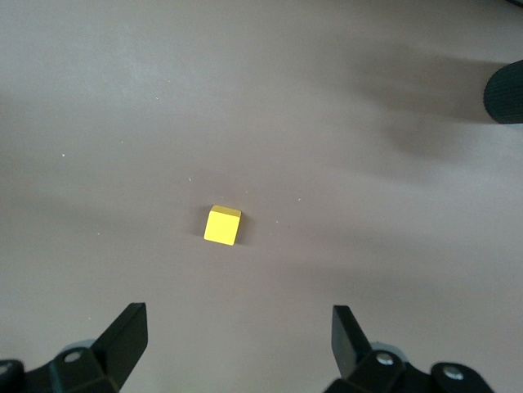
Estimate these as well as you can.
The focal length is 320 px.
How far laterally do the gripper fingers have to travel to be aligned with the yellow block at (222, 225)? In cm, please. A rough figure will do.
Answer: The off-center distance of the yellow block at (222, 225) from the gripper centerline is 5 centimeters to the left.
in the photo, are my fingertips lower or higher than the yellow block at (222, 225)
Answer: In the photo, the fingertips appear lower than the yellow block at (222, 225).
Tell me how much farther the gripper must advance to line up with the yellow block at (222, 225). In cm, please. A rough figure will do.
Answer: Counting only the direction the gripper points, the yellow block at (222, 225) is ahead of the jaw tips by 35 centimeters.
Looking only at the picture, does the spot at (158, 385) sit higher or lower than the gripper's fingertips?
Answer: The spot at (158, 385) is lower in the picture.
